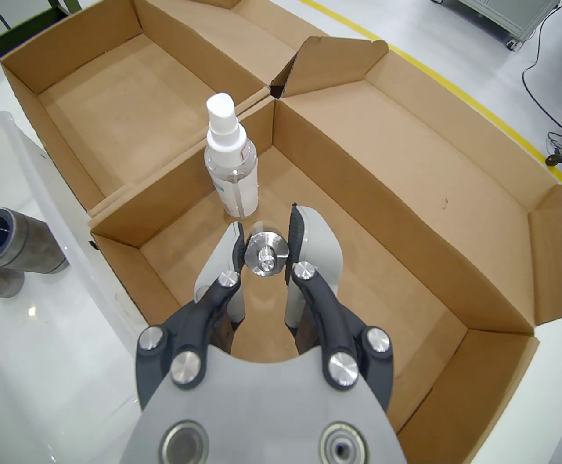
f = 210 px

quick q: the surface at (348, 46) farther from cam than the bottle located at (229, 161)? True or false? true
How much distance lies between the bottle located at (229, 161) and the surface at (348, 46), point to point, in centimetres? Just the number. 23.0
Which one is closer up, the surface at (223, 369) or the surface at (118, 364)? surface at (223, 369)
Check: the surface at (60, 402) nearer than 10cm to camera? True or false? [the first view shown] false
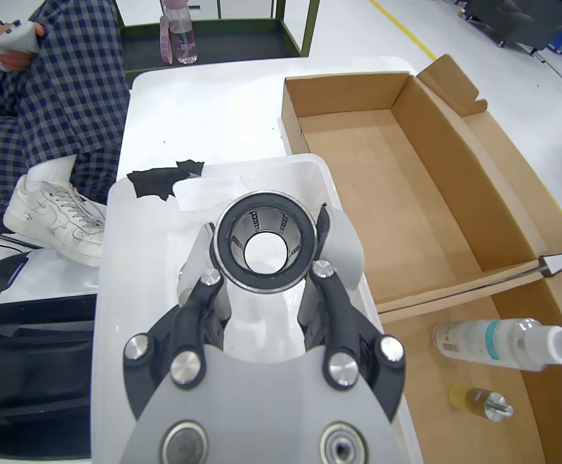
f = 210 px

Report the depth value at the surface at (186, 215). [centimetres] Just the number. 24.6
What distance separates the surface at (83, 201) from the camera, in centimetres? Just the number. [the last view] 39.4
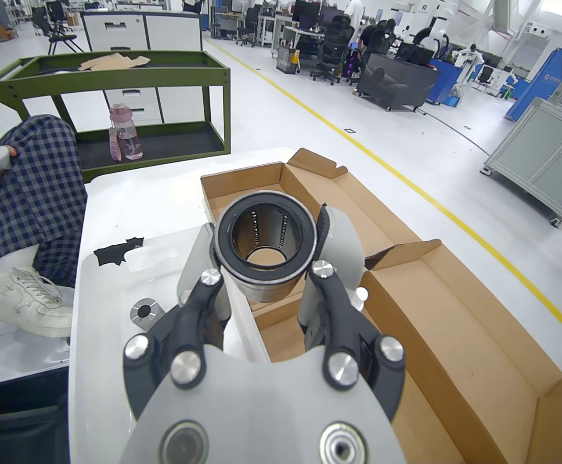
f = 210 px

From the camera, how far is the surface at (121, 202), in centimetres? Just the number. 49.1
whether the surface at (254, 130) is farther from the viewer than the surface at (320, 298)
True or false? true
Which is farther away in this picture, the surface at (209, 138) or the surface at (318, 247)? surface at (209, 138)
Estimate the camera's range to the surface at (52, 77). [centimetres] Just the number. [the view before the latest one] 33.0
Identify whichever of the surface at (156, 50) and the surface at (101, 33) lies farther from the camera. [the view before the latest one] surface at (156, 50)
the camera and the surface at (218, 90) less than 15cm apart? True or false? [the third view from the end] false
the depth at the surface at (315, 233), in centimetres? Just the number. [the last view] 10.5
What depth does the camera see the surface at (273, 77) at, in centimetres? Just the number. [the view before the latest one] 40.4
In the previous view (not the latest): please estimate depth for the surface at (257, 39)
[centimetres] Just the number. 80.6
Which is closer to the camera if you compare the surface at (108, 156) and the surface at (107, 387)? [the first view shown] surface at (107, 387)
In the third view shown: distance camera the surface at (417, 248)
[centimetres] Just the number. 40.6
